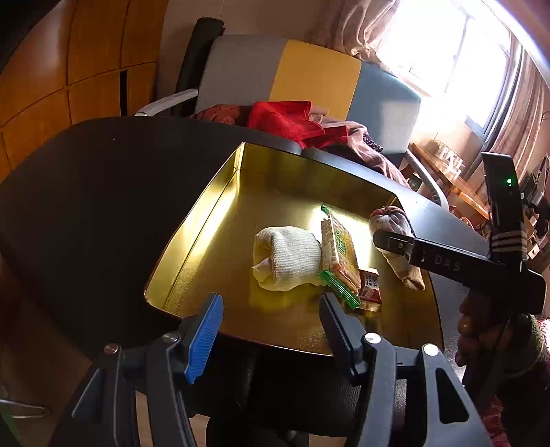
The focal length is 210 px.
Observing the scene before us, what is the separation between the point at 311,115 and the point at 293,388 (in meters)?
0.949

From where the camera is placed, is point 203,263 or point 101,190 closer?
point 203,263

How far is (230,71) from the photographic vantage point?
2.557 ft

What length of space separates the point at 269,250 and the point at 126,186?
26.3 centimetres

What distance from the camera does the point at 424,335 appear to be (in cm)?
17.2

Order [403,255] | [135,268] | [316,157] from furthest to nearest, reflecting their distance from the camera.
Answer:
1. [316,157]
2. [135,268]
3. [403,255]

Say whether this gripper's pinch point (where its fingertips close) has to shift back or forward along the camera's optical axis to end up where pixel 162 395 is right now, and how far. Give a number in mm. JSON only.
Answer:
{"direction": "back", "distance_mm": 85}

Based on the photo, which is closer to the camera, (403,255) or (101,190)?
(403,255)

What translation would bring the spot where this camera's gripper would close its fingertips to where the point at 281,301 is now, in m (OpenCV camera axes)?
(0.011, 0.026, 0.075)

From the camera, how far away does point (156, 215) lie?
0.249m

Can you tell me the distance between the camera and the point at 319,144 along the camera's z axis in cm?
63.7

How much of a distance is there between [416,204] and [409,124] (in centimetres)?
68.9

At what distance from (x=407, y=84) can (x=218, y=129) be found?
128.6cm

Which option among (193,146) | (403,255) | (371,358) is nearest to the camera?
(371,358)

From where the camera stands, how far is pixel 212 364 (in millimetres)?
155

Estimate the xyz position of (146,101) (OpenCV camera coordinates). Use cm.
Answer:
(-83.9, -93.9, 101.3)

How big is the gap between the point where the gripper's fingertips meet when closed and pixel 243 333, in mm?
70

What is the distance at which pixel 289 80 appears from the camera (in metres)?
0.781

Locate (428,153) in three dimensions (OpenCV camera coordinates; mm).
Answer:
(1064, -582, 1034)

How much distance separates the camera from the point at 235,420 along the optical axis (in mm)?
125

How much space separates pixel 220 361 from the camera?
0.520ft

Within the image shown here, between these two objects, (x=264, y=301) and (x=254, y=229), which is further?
(x=254, y=229)

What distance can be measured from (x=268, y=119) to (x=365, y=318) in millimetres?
689

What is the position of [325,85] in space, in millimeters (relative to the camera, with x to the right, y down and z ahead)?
(259, -728, 771)

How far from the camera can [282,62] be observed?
0.735 metres

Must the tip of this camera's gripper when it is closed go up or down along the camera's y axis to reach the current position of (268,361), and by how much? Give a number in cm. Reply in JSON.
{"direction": "down", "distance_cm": 7.4}

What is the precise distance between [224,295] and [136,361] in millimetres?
134
